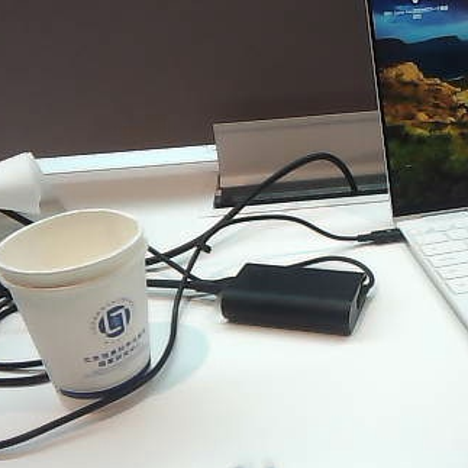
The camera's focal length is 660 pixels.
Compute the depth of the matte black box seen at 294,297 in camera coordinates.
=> 42.5 cm
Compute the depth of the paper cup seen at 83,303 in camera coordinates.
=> 33.1 cm
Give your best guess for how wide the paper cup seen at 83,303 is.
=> 6.6 cm
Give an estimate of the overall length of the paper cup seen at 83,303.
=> 10.1 cm
